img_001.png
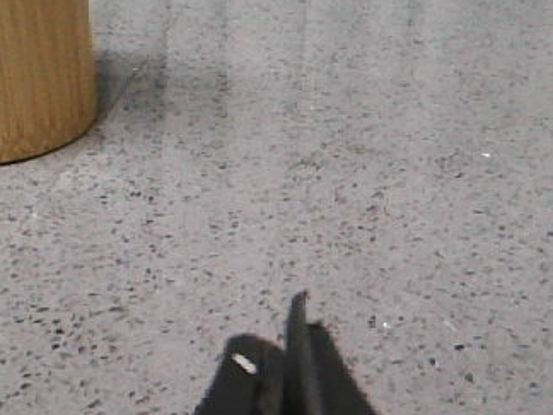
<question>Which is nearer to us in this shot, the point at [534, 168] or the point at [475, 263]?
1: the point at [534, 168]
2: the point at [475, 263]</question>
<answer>2</answer>
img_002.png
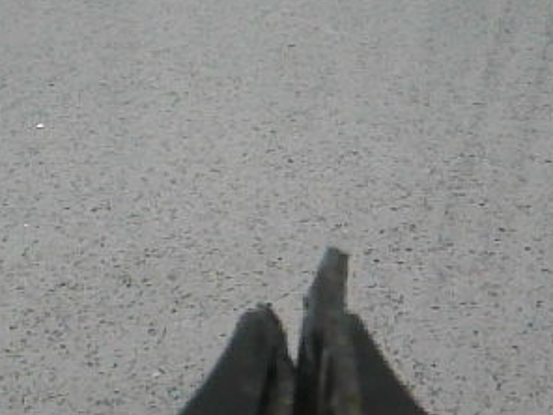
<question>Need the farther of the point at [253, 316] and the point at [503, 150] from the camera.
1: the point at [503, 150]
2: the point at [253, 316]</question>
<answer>1</answer>
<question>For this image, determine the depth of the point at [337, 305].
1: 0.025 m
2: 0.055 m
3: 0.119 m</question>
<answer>3</answer>
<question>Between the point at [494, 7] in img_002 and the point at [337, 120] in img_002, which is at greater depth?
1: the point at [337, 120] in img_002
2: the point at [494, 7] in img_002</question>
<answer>2</answer>
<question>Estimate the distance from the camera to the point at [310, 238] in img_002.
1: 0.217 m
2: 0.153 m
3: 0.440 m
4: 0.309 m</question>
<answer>3</answer>
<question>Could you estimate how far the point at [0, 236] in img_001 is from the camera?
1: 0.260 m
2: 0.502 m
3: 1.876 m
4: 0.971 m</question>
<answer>1</answer>
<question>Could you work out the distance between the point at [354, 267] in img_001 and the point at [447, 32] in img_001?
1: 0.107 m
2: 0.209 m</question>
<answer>2</answer>
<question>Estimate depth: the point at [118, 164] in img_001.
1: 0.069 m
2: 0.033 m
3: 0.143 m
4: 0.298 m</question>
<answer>4</answer>
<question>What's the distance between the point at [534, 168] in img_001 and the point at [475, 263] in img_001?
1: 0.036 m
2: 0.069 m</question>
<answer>2</answer>
